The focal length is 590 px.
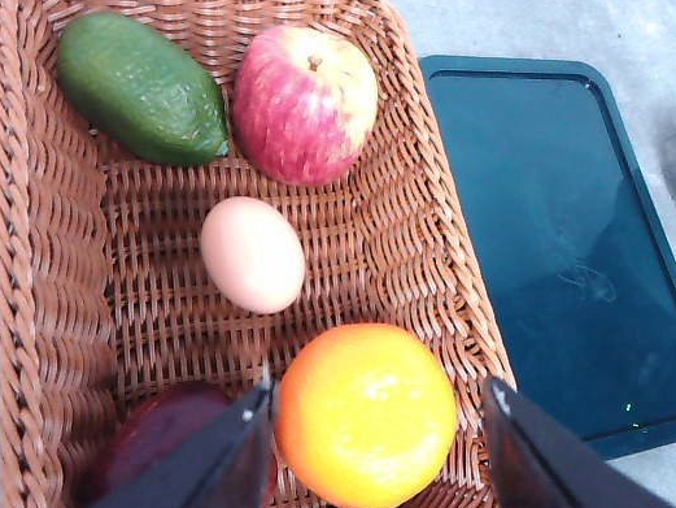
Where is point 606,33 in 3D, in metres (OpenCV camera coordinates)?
(0.220, -0.181, 0.470)

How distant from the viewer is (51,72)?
0.285 m

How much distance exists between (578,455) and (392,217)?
0.228m

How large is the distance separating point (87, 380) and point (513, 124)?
304 mm

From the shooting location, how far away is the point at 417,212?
0.299 m

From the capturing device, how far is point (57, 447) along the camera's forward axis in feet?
0.717

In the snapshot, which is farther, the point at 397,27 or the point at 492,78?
the point at 492,78

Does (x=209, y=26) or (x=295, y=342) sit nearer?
(x=295, y=342)

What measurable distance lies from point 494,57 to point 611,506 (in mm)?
387

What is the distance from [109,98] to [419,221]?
0.153m

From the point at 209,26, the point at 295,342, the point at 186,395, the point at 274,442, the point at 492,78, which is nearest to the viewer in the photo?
the point at 186,395

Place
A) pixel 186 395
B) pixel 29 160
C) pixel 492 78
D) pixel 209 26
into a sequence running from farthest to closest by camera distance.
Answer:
pixel 492 78, pixel 209 26, pixel 29 160, pixel 186 395

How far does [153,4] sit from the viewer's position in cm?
30.5

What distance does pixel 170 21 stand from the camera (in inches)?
12.26

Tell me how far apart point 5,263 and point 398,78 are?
203 mm

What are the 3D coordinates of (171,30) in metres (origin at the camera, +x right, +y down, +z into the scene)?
(-0.085, -0.116, 0.315)

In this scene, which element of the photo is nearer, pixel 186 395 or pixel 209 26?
pixel 186 395

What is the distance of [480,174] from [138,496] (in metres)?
0.328

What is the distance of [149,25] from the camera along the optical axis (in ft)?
1.020

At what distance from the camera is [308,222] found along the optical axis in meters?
0.324

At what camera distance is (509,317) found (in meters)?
0.343

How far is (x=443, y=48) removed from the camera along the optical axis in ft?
1.356

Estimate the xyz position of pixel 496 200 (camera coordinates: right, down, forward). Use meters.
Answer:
(0.102, -0.034, 0.373)
